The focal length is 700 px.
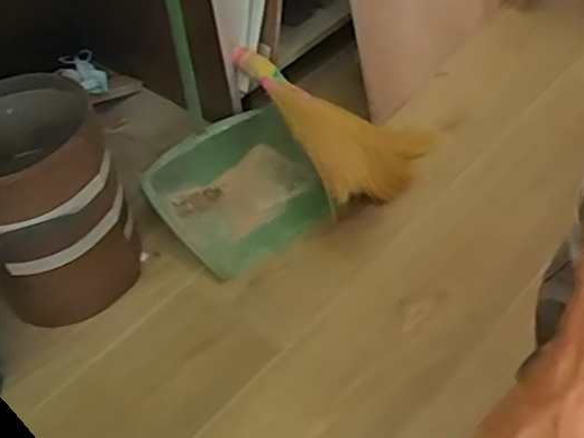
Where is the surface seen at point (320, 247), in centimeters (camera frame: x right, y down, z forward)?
(4.5, 4.6, 111.7)

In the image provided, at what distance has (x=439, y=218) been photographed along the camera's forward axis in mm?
1155

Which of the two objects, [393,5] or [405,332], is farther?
[393,5]

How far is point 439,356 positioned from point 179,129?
719mm

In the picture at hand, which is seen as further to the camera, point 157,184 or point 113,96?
point 113,96

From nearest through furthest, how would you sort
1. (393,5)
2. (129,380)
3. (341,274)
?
1. (129,380)
2. (341,274)
3. (393,5)

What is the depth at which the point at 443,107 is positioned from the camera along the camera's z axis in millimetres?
1343

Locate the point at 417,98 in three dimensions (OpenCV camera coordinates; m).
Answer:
(0.242, -0.234, 1.363)

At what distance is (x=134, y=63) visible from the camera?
1372mm

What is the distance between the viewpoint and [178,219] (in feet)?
3.80

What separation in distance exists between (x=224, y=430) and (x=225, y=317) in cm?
18.5

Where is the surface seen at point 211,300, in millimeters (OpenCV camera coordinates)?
(-122, 124, 1059)

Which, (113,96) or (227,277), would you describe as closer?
(227,277)

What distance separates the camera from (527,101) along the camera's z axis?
1345 mm

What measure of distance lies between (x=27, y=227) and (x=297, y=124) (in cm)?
48.4

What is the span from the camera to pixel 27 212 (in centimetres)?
88.2

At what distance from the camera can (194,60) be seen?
3.927ft

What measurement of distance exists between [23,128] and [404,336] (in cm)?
64.0

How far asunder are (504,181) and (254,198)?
42.4 cm

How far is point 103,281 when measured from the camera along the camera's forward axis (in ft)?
3.36

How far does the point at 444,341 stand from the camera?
38.30 inches

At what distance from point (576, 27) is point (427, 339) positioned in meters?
0.85

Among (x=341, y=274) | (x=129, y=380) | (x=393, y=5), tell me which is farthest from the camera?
(x=393, y=5)
